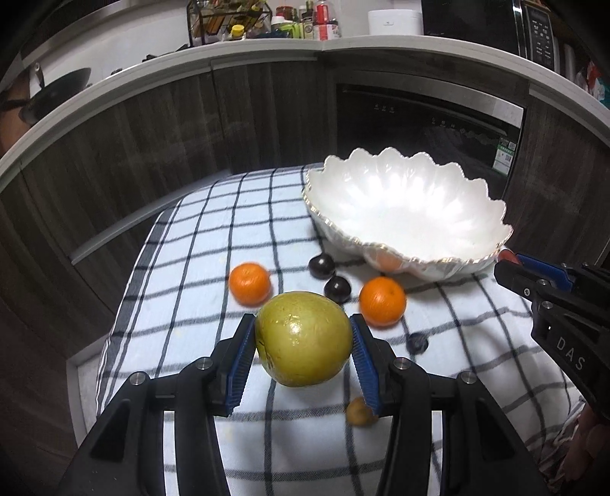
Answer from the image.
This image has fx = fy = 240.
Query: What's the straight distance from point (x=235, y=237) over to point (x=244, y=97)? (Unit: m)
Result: 0.485 m.
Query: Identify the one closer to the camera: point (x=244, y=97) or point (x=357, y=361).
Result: Point (x=357, y=361).
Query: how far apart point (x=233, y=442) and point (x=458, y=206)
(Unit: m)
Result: 0.415 m.
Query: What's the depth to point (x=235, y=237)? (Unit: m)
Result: 0.324 m.
